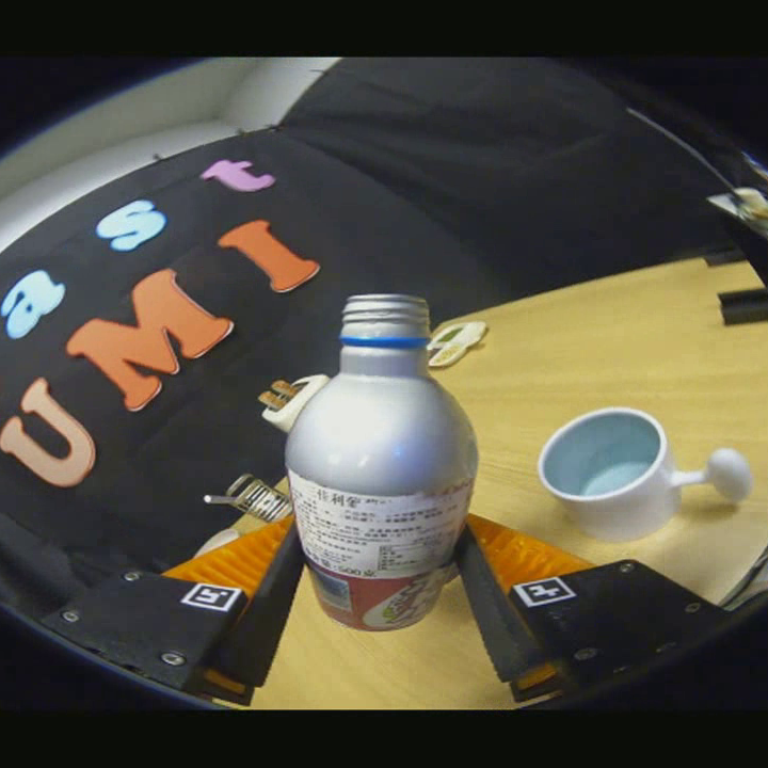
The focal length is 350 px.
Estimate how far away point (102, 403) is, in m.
0.555
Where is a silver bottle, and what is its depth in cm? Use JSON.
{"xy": [381, 448], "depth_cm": 8.9}
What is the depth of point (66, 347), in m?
0.508
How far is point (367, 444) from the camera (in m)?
0.090
